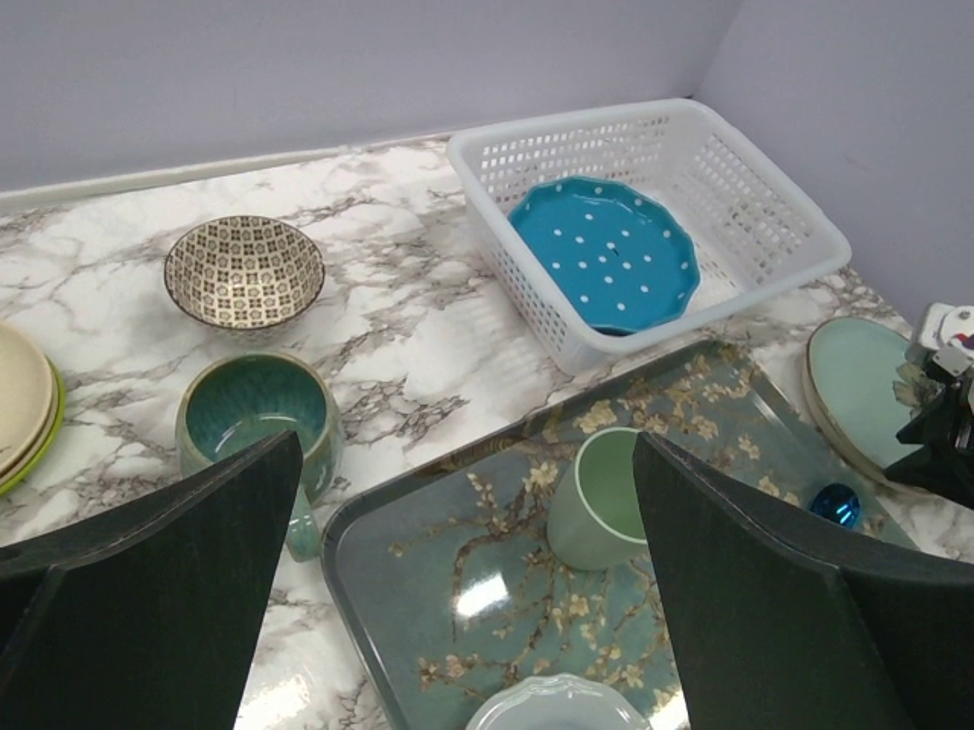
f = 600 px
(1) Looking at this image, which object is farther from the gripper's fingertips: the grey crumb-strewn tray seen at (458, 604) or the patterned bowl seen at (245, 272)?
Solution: patterned bowl
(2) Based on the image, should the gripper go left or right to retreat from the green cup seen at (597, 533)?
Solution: left
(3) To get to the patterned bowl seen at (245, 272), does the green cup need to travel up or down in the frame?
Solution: up
